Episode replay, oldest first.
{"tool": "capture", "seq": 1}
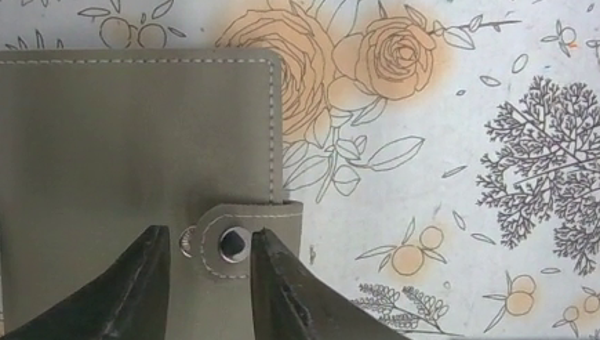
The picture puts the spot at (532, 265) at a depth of 223mm.
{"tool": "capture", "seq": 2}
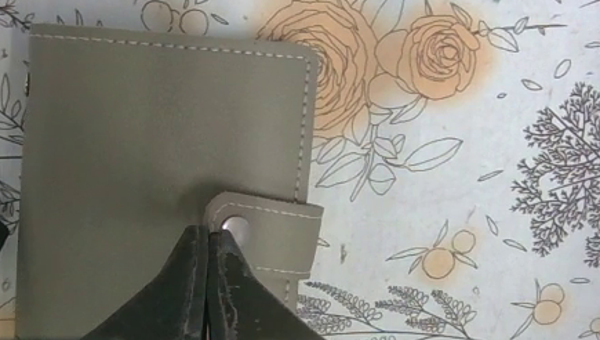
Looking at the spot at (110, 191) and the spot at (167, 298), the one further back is the spot at (110, 191).
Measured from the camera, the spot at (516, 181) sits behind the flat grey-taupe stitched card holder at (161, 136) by 56mm.
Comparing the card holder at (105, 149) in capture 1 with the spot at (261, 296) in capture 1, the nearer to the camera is the spot at (261, 296) in capture 1.
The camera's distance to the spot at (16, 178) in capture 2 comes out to 157mm.
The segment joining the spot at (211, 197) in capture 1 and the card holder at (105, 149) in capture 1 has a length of 31mm.
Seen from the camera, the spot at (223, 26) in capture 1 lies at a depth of 176mm.
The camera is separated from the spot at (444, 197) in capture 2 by 201mm.
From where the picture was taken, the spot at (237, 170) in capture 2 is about 158mm away.
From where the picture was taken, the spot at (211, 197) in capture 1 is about 162mm away.
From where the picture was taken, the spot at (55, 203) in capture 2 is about 151mm away.
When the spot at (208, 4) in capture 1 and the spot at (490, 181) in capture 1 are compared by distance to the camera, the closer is the spot at (208, 4) in capture 1.
